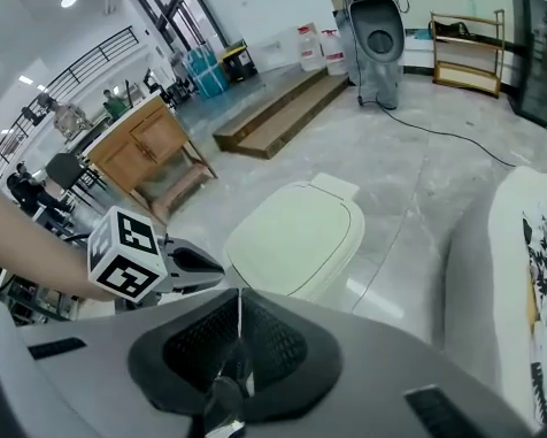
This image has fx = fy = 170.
Taking depth into account, what's the distance between the bin @ (297,239) and the point at (399,162) in inches? Roughly is fine. Just the number. Answer: 35
Taking depth into account, what's the distance between the point at (149,238) and the point at (249,61) in inches? Roughly is fine. Just the number. Answer: 142
Taking depth into account, what's the distance between the point at (316,91) and the point at (311,191) in inches? Roughly is fine. Just the number. Answer: 69
